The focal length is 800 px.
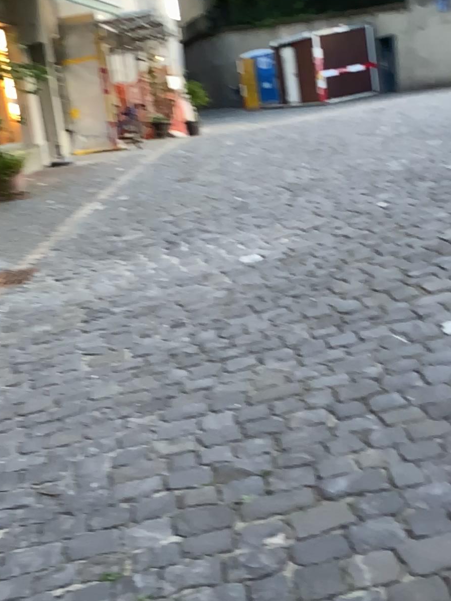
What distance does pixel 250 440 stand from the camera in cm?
268

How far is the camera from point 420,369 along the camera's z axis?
116 inches

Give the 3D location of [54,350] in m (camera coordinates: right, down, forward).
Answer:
(-0.85, 0.25, 3.95)

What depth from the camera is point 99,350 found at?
3827 mm

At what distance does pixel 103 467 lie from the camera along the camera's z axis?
2.71 m

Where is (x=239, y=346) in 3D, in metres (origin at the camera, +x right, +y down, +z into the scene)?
(0.06, 0.20, 3.51)

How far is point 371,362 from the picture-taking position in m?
3.09

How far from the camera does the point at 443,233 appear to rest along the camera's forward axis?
4.54 meters

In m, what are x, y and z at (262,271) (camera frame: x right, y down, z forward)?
(0.21, -0.17, 4.57)

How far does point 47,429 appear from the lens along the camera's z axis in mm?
3082

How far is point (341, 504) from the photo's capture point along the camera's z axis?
2.22 metres

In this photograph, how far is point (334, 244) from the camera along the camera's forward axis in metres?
4.81
